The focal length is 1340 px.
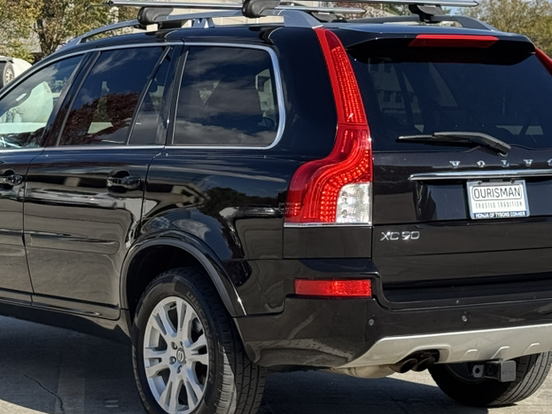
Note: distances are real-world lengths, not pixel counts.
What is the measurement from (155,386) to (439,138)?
5.68 feet

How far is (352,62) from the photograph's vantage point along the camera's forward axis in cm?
548

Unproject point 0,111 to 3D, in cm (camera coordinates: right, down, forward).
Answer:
(-150, -52, 725)

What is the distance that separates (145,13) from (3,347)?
263 cm

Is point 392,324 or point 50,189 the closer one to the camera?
point 392,324

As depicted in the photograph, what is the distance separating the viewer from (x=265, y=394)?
22.8 ft

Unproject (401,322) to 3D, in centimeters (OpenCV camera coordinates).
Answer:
(49, 45, 525)

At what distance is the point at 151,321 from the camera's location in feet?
19.6

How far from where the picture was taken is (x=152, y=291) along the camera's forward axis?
589 cm

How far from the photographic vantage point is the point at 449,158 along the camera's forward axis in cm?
537

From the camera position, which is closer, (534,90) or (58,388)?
(534,90)

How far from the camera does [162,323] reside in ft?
19.4

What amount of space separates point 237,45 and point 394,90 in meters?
0.78

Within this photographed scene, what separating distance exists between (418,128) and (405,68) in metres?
0.30

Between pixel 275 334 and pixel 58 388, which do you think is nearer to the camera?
pixel 275 334

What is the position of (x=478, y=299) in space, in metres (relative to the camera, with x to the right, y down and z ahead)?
(0.81, 0.37, 5.41)

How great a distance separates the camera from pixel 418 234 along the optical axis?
5.29m

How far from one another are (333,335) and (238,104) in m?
1.14

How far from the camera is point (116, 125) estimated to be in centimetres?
632

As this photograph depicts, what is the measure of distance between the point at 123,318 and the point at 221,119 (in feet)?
3.59

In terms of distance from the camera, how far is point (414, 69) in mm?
5610
